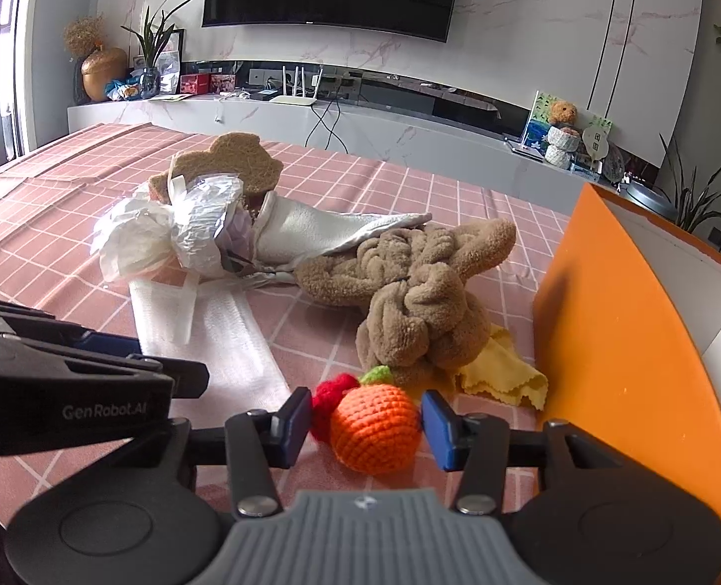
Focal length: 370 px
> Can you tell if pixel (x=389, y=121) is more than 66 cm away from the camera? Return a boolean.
true
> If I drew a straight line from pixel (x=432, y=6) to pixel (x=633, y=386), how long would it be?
It comes to 158.6 cm.
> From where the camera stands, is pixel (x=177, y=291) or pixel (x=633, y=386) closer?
Looks like pixel (x=633, y=386).
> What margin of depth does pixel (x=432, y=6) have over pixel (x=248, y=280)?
Approximately 89.5 cm.
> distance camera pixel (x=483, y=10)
117.0 cm, roughly.
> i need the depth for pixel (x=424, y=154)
Somewhere near 138.4 cm.
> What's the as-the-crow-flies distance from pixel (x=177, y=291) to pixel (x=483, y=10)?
Looks like 164.4 cm.
